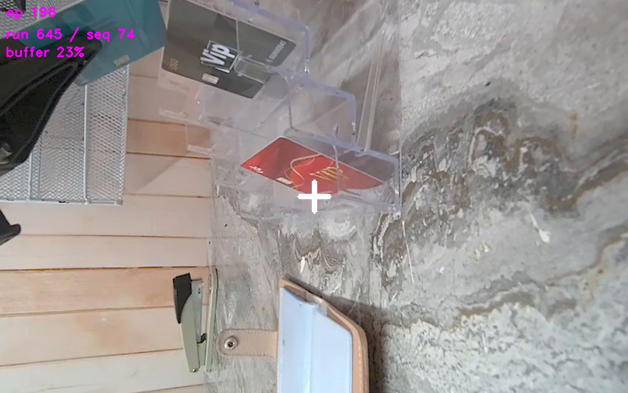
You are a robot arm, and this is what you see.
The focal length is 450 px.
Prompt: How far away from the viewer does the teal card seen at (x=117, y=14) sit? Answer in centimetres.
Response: 19.4

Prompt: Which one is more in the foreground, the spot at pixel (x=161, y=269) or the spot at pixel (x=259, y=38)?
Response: spot at pixel (x=259, y=38)

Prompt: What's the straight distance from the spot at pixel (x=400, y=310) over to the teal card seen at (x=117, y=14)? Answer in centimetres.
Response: 17.1

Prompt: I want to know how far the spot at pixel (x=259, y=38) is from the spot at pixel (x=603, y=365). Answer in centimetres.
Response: 16.9

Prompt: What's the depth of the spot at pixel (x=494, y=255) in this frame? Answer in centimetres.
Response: 14.5

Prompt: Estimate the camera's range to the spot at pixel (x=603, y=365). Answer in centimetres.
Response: 10.9

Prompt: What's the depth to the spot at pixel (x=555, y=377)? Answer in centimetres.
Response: 12.2

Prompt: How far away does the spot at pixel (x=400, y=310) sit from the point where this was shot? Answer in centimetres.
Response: 19.7

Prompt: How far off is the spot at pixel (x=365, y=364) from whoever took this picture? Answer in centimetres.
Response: 20.1

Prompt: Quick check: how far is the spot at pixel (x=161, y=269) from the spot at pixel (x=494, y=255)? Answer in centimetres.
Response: 74.1

